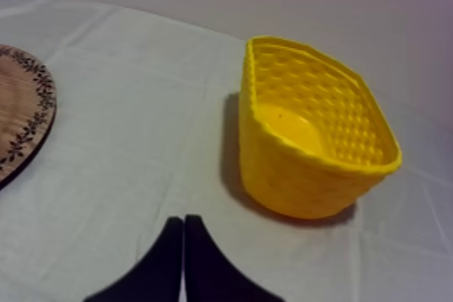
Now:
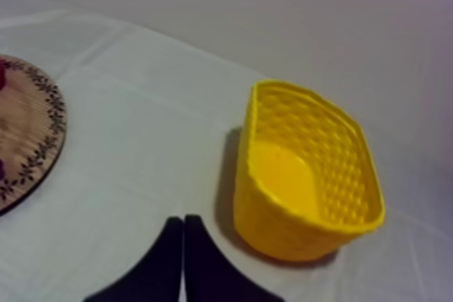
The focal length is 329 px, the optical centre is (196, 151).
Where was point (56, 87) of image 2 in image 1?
[43, 66]
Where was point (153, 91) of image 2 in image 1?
[143, 64]
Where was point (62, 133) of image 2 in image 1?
[52, 109]
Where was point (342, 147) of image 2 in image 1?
[346, 100]
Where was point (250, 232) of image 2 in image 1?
[262, 189]
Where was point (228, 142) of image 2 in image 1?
[227, 107]
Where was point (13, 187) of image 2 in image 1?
[2, 165]
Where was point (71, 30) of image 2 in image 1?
[55, 17]
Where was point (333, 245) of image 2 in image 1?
[353, 194]
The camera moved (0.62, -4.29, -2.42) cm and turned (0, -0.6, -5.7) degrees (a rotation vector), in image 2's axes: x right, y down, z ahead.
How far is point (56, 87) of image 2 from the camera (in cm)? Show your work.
Match in image 1: (43, 66)
Lens distortion: too large to triangulate
Depth by eye ≈ 41.8 cm
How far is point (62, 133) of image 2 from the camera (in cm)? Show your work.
Match in image 1: (52, 109)
Lens distortion: too large to triangulate
Depth by eye ≈ 37.2 cm
